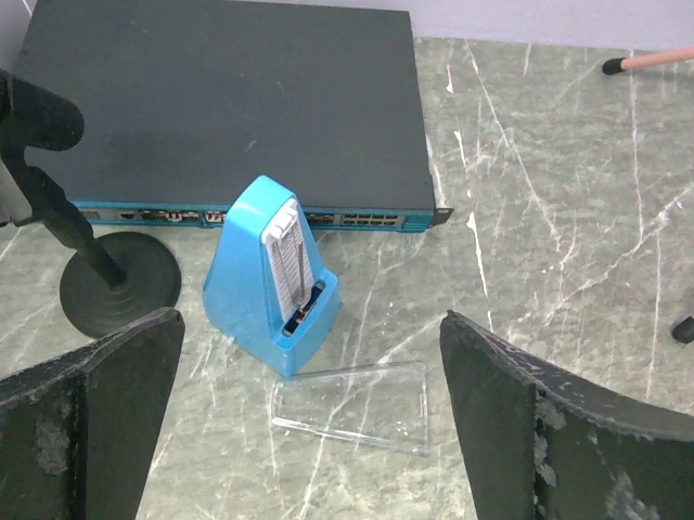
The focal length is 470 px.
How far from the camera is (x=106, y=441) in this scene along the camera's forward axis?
3.80 inches

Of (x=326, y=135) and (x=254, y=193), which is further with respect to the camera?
(x=326, y=135)

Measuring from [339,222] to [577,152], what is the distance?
319mm

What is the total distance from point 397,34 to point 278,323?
1.305ft

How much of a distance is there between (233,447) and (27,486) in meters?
0.356

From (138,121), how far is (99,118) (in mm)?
40

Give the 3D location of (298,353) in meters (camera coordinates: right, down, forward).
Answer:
(-0.042, 0.081, 0.401)

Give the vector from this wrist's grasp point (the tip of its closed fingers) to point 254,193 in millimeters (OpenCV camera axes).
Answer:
(-43, -58, 126)

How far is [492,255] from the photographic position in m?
0.509

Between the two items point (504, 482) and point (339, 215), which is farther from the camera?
point (339, 215)

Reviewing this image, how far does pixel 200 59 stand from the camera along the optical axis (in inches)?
20.34

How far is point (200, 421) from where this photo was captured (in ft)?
1.330

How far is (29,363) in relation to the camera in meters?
0.407

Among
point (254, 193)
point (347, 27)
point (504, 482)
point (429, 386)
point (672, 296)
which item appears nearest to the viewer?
point (504, 482)

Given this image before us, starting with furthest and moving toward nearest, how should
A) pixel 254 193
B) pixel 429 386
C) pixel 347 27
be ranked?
pixel 347 27, pixel 429 386, pixel 254 193

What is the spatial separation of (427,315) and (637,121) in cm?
40.2

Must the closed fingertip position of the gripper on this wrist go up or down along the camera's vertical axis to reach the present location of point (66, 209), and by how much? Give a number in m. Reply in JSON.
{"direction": "up", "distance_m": 0.053}

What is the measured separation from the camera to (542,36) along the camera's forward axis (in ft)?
2.133

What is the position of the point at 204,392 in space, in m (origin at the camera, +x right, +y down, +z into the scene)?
(-0.129, 0.120, 0.415)

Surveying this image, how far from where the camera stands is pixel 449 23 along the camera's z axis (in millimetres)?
624

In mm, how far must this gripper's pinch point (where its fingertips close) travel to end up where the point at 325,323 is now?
283

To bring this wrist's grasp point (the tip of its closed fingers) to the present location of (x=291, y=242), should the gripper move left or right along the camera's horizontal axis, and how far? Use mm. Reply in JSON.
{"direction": "left", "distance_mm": 24}

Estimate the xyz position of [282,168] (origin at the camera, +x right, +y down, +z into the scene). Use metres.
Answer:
(-0.065, -0.092, 0.471)

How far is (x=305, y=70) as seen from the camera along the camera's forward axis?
527 millimetres

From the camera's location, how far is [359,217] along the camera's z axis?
476mm

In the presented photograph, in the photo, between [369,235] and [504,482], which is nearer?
[504,482]

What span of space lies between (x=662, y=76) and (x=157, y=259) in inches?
27.45
